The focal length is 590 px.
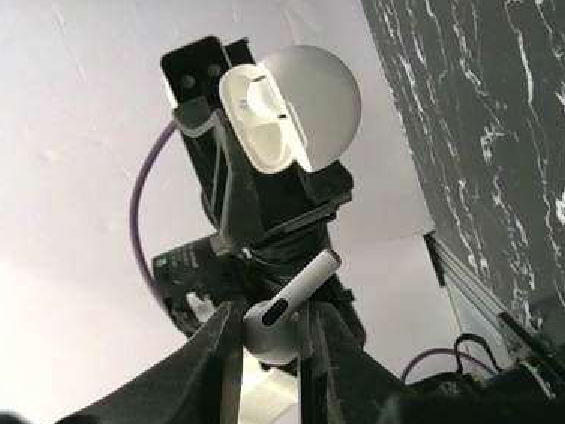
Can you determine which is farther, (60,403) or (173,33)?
(60,403)

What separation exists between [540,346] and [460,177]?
188 millimetres

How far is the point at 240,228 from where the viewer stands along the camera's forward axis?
0.293m

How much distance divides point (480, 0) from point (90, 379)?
2.342 ft

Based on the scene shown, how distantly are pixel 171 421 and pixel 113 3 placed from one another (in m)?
0.680

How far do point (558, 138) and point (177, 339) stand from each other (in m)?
0.617

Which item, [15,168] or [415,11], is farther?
[15,168]

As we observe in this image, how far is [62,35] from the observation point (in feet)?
2.227

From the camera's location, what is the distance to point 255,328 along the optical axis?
0.137 meters

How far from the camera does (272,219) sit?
1.003 feet

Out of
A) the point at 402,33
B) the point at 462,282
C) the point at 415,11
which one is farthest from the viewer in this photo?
the point at 462,282

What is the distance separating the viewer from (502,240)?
554 mm

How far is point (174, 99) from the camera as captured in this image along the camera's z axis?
1.257ft

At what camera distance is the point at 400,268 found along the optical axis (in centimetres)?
85.8

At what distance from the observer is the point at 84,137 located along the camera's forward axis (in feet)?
2.370

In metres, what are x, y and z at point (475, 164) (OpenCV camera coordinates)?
(0.177, -0.044, 0.535)

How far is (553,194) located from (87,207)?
55.7 centimetres

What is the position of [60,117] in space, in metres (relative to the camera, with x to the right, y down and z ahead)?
(-0.261, -0.110, 0.710)

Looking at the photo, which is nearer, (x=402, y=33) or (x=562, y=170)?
(x=562, y=170)

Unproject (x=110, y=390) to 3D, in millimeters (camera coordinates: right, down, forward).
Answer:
(-250, 260, 853)

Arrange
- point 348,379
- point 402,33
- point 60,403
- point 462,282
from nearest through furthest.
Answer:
point 348,379, point 402,33, point 462,282, point 60,403

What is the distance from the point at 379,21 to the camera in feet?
2.108

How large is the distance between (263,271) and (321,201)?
4.54 inches
